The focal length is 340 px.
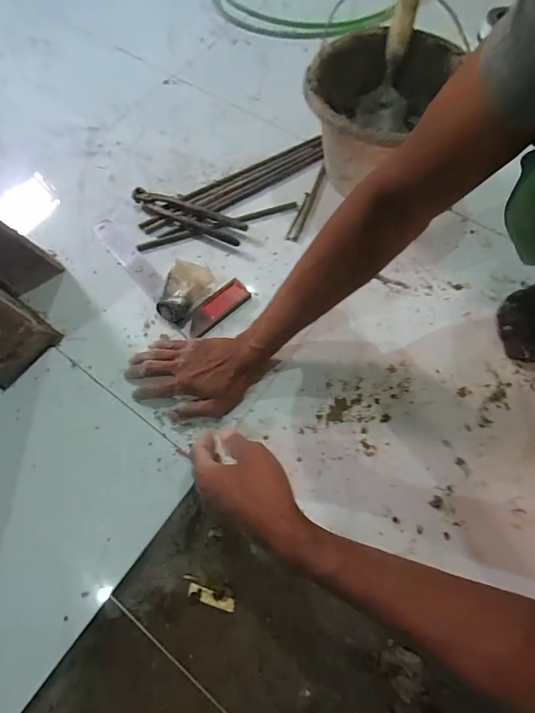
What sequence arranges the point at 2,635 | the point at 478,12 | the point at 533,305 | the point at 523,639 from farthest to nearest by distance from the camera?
1. the point at 478,12
2. the point at 533,305
3. the point at 2,635
4. the point at 523,639

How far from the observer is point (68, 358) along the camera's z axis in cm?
53.5

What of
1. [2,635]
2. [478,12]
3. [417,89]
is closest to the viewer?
[2,635]

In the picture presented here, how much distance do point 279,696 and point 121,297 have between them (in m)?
0.592

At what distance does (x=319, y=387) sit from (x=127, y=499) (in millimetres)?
310

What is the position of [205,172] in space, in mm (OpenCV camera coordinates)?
(-121, -359, 669)

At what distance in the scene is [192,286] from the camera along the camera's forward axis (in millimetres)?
526

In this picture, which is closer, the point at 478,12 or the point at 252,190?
the point at 252,190

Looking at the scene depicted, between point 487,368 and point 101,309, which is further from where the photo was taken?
point 101,309

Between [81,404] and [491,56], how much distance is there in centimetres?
58.0

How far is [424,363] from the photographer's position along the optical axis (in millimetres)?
520

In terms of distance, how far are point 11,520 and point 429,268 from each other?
73.6 cm

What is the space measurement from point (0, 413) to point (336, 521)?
1.657 feet

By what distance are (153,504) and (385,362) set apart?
0.389 metres

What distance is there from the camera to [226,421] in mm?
497

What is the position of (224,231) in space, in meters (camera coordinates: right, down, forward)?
(-0.076, -0.221, 0.610)

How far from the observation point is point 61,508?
1.536ft

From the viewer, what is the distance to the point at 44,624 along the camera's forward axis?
423 mm

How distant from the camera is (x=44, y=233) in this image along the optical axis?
0.607 meters

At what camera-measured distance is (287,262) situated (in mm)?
595

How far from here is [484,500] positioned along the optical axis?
45.0cm

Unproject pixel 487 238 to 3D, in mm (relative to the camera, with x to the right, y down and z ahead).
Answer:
(386, -207, 603)

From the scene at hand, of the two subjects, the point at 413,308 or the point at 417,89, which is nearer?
the point at 413,308
